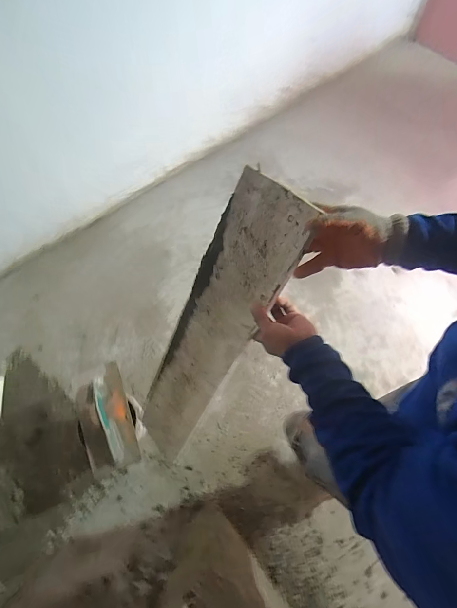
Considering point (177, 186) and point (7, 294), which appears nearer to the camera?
point (7, 294)

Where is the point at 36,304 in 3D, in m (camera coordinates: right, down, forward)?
(-0.827, 0.003, 1.342)

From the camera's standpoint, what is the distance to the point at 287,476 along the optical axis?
3.646ft

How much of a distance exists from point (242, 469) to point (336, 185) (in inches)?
59.76

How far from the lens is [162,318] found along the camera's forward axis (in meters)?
1.36

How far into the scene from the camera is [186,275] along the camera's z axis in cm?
143.4

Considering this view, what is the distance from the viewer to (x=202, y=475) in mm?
1115

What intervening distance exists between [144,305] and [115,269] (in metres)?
0.24

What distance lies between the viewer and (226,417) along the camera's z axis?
3.897ft

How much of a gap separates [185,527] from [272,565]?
303 mm

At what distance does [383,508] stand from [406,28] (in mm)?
2688

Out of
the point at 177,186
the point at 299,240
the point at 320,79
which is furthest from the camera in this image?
the point at 320,79

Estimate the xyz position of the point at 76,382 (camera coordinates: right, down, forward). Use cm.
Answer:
(-52.5, 27.0, 107.3)

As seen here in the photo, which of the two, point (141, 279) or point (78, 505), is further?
point (141, 279)

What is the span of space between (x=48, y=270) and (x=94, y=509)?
38.38 inches

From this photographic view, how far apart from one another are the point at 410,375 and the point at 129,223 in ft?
4.62

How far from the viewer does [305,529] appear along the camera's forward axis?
1045 millimetres

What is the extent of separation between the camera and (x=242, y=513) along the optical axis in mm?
1059

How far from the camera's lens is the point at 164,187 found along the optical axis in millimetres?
1562

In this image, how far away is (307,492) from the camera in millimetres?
1083

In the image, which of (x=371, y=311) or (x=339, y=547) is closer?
(x=339, y=547)

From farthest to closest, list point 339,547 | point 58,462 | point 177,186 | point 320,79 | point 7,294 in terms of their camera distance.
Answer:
point 320,79 > point 177,186 > point 7,294 > point 58,462 > point 339,547

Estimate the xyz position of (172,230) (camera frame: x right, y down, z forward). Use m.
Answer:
(-0.276, -0.362, 1.527)
